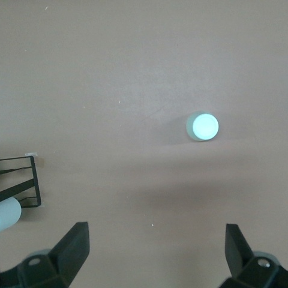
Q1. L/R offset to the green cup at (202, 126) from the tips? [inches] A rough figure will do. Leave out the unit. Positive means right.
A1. 3

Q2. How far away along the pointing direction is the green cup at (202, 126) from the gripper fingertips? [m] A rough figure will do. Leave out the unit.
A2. 0.34

